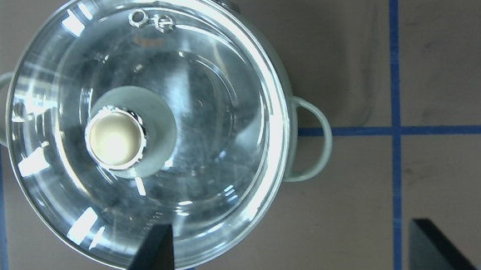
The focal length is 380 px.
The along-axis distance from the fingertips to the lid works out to 12 cm.
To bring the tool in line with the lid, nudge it left.
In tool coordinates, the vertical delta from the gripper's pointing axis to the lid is 3 cm up.
